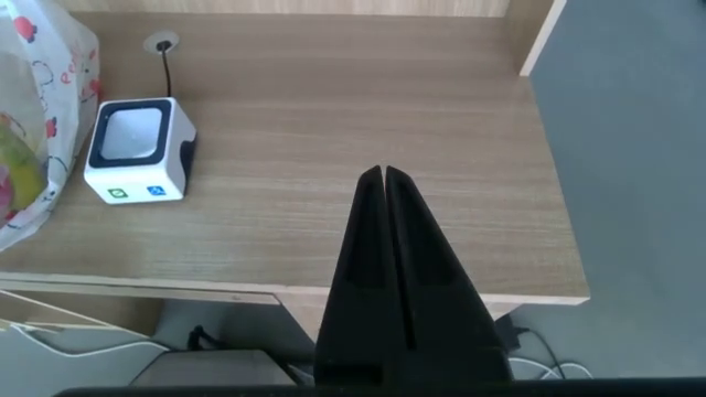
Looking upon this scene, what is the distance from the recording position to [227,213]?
0.425m

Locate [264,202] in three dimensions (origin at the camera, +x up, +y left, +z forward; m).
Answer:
(-0.006, 0.106, 0.434)

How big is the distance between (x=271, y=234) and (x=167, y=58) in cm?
35.7

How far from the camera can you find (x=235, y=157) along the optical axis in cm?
46.5

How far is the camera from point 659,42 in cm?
179.0

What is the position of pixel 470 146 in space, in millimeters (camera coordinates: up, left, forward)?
(70, -159, 487)

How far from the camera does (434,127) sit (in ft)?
1.647

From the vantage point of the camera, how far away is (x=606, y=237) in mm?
1228

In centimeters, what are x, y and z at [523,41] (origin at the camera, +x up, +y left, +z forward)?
(23.6, -25.7, 53.9)

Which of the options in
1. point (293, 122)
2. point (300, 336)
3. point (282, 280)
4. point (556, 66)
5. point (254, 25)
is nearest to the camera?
point (282, 280)

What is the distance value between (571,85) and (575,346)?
1.148 meters

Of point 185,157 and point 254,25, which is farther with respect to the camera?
point 254,25

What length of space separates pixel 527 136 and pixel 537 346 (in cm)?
80.2

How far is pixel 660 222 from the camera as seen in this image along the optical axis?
4.149 ft

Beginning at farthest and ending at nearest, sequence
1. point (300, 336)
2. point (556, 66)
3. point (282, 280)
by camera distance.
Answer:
1. point (556, 66)
2. point (300, 336)
3. point (282, 280)

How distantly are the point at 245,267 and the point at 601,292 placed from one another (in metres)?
1.183

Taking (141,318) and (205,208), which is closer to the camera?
(205,208)

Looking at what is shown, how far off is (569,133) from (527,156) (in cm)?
120.0

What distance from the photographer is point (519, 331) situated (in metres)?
1.062

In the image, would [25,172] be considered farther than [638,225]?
No

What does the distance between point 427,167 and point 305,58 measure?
0.267 m

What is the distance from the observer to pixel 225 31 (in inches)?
23.45

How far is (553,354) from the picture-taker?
102.7 cm
